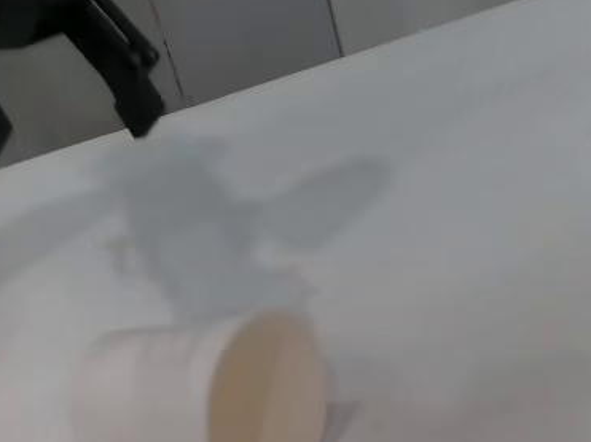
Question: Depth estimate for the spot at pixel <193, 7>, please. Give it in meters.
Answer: About 1.873 meters from the camera.

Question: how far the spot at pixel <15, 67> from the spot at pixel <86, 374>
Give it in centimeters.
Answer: That's roughly 158.2 centimeters.

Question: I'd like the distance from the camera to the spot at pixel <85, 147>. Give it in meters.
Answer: Its depth is about 0.720 meters.

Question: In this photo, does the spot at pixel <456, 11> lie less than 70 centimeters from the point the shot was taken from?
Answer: Nope

